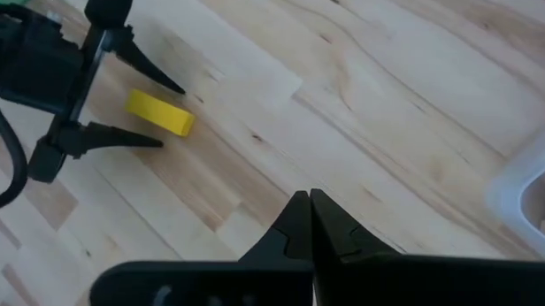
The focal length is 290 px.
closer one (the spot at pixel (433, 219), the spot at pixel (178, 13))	The spot at pixel (433, 219).
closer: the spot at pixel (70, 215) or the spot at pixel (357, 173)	The spot at pixel (357, 173).
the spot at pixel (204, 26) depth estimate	12.3 inches.
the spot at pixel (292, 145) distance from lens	11.1 inches.
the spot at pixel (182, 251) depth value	11.7 inches.
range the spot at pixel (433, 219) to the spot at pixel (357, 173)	3.0 inches.
